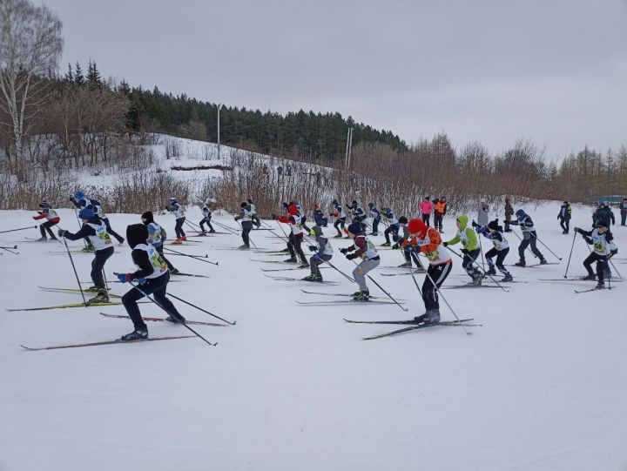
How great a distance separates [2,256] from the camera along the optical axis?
10.7 metres

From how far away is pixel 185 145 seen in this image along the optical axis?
3856 cm

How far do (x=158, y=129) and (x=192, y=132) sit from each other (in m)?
6.47

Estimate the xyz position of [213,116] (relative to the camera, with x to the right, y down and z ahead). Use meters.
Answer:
(-13.74, -16.44, 55.25)

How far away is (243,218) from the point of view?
520 inches

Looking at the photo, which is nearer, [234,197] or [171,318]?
[171,318]

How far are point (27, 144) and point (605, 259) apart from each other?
39348mm

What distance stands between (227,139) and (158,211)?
32.4 m

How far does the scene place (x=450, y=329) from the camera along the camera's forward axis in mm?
5934

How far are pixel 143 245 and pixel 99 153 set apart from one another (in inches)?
1417

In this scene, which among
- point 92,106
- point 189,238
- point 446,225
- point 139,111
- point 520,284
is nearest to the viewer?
point 520,284

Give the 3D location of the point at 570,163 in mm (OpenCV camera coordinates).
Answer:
(27838, -7819, 43375)

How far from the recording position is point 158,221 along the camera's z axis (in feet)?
60.3

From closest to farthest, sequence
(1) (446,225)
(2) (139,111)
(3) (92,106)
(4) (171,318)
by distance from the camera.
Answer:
(4) (171,318) < (1) (446,225) < (3) (92,106) < (2) (139,111)

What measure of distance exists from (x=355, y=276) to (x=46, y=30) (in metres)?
26.0

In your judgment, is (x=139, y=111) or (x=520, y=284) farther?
(x=139, y=111)

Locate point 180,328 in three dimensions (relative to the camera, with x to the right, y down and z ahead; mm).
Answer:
(-1881, 1320, 5680)

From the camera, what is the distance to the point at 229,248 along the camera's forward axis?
13.9m

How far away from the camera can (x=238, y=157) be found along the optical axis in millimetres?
27094

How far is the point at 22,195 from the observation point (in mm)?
19328

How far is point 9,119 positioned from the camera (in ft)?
95.2

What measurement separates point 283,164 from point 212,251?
1452cm
